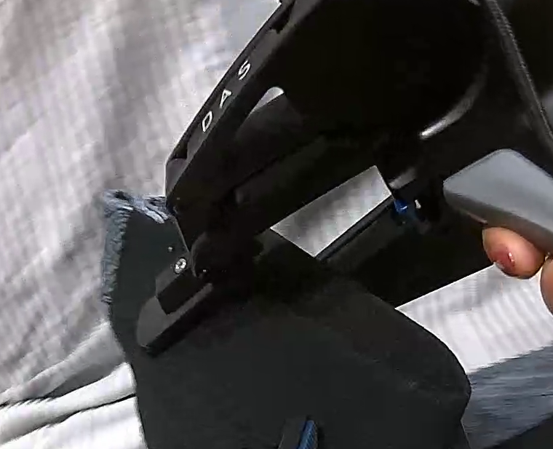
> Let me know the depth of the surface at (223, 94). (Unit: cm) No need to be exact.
Estimated at 10 cm.
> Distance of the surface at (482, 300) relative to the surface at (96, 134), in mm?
My estimate is 398 mm.
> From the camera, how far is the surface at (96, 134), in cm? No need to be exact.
Around 36 cm.
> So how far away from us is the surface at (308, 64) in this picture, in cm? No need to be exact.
It's roughly 9 cm from the lens.
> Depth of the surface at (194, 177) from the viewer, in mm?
The depth is 114 mm.
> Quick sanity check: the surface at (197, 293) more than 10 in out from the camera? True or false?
False.
